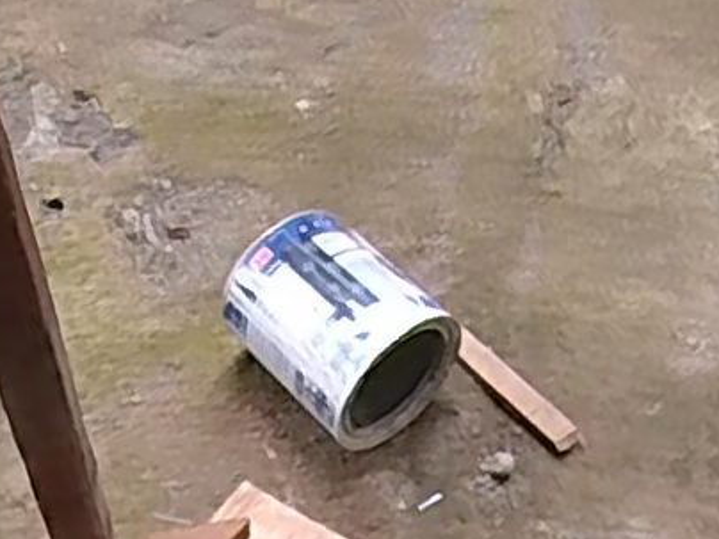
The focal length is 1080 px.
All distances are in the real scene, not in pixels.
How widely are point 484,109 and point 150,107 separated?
0.308m

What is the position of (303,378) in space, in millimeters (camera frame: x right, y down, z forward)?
(-36, 70, 703)

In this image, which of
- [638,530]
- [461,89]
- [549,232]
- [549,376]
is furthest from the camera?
[461,89]

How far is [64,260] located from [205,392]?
0.555 ft

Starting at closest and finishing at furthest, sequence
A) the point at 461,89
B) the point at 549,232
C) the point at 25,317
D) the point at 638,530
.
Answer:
1. the point at 25,317
2. the point at 638,530
3. the point at 549,232
4. the point at 461,89

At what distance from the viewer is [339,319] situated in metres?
0.689

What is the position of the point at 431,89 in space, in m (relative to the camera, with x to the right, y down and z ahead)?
(0.068, -0.169, 1.014)

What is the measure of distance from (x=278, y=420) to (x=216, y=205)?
227 millimetres

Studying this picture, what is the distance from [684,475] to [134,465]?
37.4cm

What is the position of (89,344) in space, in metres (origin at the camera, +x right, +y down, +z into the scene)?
(-0.198, 0.055, 0.798)

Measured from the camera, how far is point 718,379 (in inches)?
31.39

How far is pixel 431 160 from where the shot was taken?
94.8 cm

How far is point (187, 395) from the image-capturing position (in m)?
0.781

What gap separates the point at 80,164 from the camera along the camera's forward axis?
3.085 ft

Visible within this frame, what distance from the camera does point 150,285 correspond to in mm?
841

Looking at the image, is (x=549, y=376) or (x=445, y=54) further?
(x=445, y=54)

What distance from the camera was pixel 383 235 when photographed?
887 millimetres

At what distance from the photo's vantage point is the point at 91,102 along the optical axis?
3.254 feet

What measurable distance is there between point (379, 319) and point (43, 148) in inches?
16.68

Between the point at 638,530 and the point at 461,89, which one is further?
the point at 461,89

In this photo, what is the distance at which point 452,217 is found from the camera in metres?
0.900

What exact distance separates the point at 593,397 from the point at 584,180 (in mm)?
227

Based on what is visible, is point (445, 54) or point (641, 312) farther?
point (445, 54)
